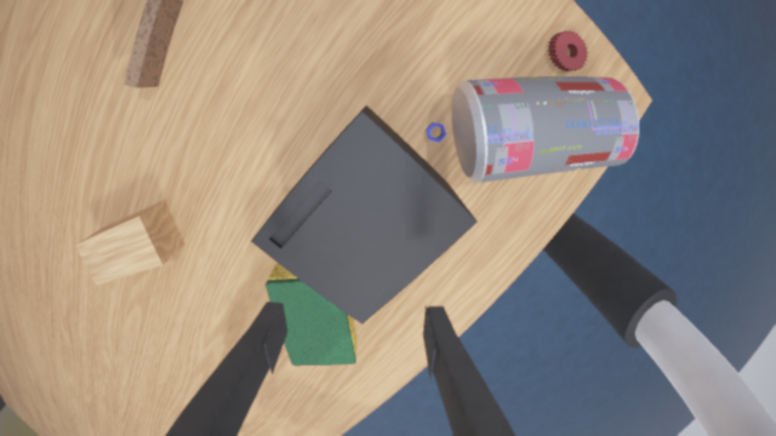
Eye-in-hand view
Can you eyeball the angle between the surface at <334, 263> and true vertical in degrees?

90°.

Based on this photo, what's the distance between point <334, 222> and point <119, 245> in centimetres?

20 centimetres.

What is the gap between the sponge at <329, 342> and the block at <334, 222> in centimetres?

1 centimetre.

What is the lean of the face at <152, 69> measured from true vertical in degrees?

0°.

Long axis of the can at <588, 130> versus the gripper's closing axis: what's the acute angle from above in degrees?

9°.

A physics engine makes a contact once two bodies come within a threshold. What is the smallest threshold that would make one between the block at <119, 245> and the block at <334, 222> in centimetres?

11 centimetres.

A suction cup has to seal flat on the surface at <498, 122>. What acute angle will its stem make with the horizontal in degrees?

76°.

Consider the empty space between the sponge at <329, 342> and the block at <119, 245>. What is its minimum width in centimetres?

9 centimetres.

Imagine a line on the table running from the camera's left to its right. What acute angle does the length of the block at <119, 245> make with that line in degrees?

15°.

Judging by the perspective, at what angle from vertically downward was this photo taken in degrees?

22°.

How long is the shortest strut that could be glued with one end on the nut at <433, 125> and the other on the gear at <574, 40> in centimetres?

10 centimetres.

